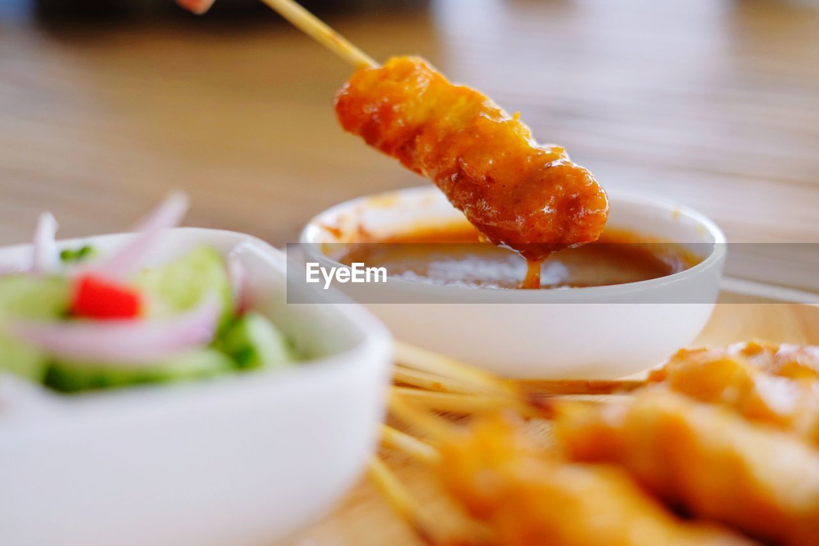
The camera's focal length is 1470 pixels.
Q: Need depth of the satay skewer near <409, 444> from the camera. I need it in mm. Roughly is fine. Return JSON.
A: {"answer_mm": 279}
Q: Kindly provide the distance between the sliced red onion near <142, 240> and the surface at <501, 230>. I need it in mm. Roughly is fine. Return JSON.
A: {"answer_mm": 116}
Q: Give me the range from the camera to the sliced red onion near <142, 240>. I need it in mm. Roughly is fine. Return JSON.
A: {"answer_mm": 267}
